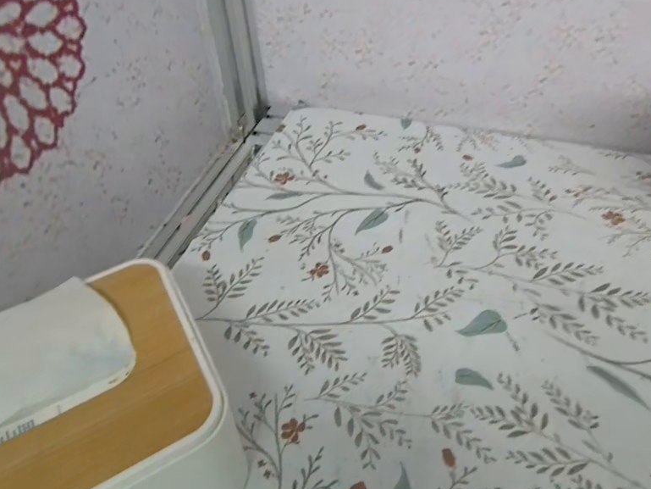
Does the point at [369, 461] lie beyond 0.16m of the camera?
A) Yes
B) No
A
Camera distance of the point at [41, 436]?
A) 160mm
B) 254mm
B
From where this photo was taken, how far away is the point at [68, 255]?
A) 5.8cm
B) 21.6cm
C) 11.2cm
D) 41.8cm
D
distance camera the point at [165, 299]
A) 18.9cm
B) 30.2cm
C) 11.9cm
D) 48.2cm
B
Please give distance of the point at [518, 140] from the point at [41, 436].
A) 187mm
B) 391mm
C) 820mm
B
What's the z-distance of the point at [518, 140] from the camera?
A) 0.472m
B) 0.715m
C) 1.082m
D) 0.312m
A
